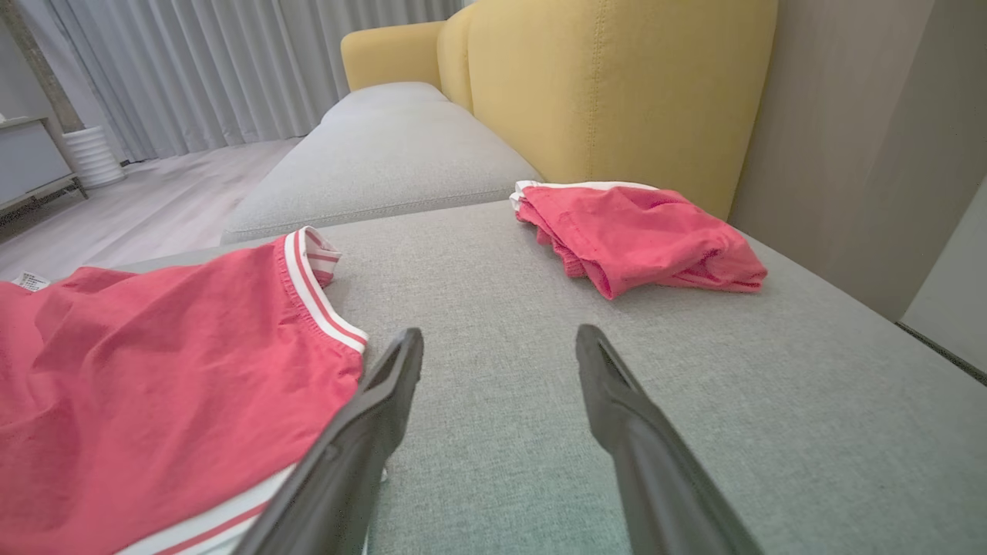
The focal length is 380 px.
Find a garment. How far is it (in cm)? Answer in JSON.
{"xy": [632, 236], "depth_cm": 28.6}
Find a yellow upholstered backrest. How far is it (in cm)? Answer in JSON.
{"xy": [614, 83], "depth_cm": 53.1}
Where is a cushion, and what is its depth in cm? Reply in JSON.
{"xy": [399, 155], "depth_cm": 72.4}
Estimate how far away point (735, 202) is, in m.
0.671
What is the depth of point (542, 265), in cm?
30.3
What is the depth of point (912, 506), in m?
0.145
